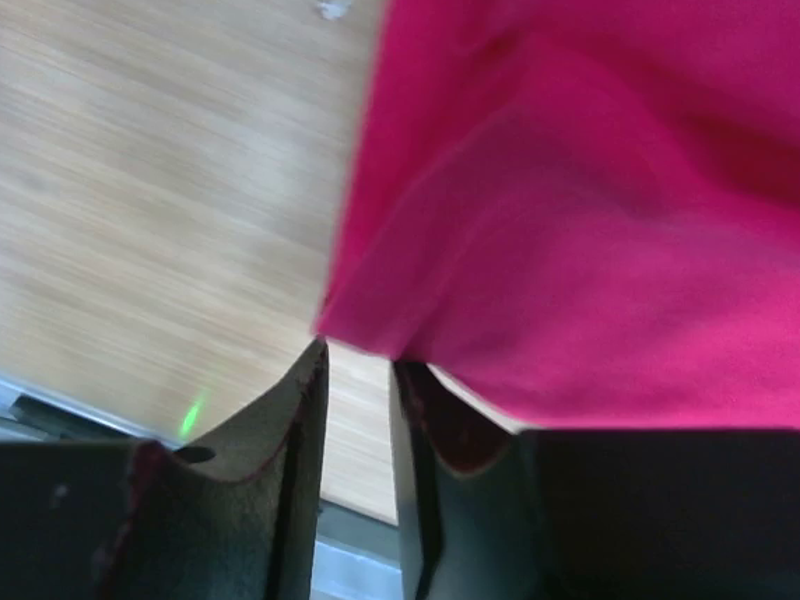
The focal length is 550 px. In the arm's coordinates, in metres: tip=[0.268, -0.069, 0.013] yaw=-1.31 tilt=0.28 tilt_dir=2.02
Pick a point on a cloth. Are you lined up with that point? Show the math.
Cloth: pixel (579, 231)
Spot straight below the gripper: (364, 348)
Offset right in the picture: about 0.040 m
Offset up in the picture: about 0.058 m
Picture right, in the arm's axes = (cos(yaw), sin(yaw)) = (cos(-1.31), sin(-1.31)) = (0.258, -0.966)
Picture up, in the arm's axes = (-sin(yaw), cos(yaw)) = (0.966, 0.258)
Move = offset right * picture right + offset up * picture up = 0.040 * (0.258, -0.966) + 0.058 * (0.966, 0.258) = (0.066, -0.024) m
Target = tip + move = (0.268, -0.069) + (0.066, -0.024) = (0.334, -0.093) m
Length of the move = sqrt(0.066^2 + (-0.024)^2) = 0.070 m
Lined up (within 0.02 m)? 0.070 >= 0.02, so no
